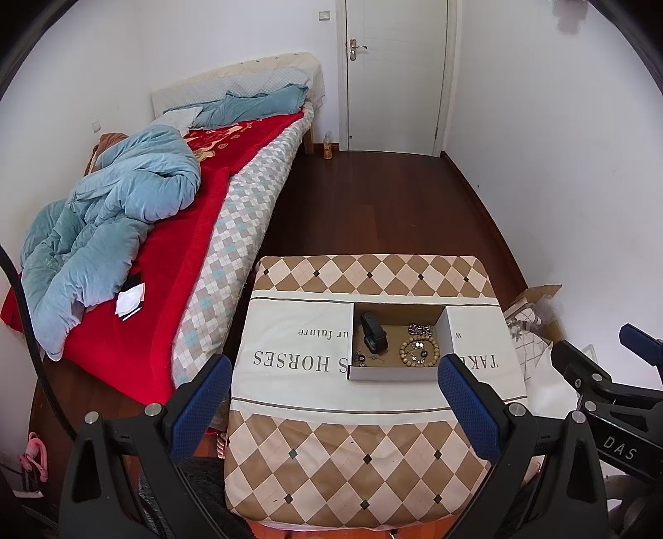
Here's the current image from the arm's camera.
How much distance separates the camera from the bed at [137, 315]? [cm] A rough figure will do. 45 cm
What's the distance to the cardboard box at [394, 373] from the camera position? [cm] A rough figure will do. 39 cm
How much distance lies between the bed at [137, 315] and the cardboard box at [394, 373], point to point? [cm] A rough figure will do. 55 cm
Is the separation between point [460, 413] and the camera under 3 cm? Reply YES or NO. NO
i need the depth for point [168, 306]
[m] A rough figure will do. 0.47 m
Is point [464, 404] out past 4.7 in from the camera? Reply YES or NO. NO
